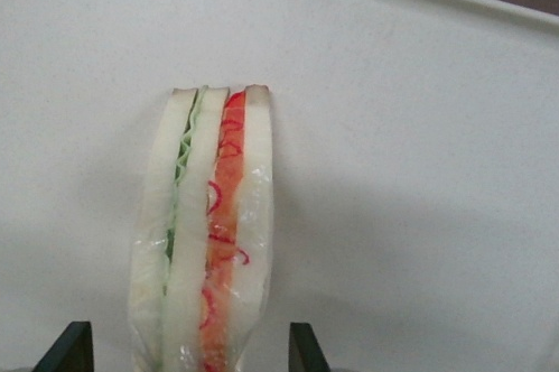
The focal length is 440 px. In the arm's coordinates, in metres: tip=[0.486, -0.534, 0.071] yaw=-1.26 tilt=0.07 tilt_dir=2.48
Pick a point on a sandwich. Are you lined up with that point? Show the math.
Sandwich: pixel (202, 270)
Where the gripper would land: (193, 336)
Gap right in the picture ≈ 0.004 m
Gap up in the picture ≈ 0.028 m
Picture right, in the arm's axes = (cos(yaw), sin(yaw)) = (cos(-1.26), sin(-1.26)) = (0.306, -0.952)
Picture up, in the arm's axes = (-sin(yaw), cos(yaw)) = (0.952, 0.306)
Move = gap right × picture right + gap up × picture up = 0.004 × (0.306, -0.952) + 0.028 × (0.952, 0.306) = (0.028, 0.005) m
New position = tip + move = (0.486, -0.534) + (0.028, 0.005) = (0.514, -0.529) m
Length of the move = √(0.028² + 0.005²) = 0.028 m
Lined up (within 0.02 m)? 0.028 ≥ 0.02, so no
